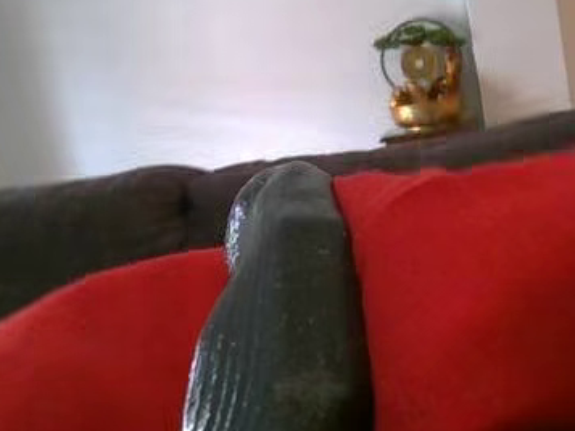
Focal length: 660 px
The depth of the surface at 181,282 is 10 centimeters.
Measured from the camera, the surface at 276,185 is 8 centimeters away.
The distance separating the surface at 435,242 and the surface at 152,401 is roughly 4 centimeters.
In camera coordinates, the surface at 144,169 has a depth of 84 centimeters.
